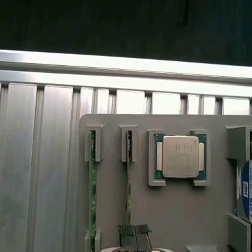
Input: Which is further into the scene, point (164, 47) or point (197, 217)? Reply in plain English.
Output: Point (164, 47) is farther.
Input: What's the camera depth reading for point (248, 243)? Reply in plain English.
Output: It's 24 cm away.
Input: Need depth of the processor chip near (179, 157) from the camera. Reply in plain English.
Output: About 26 cm from the camera.
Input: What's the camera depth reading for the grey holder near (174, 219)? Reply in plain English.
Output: 27 cm from the camera.
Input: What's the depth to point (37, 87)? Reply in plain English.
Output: The depth is 28 cm.
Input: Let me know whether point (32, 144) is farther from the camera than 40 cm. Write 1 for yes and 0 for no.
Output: 0
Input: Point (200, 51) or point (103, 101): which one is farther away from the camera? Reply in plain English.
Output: Point (200, 51) is more distant.
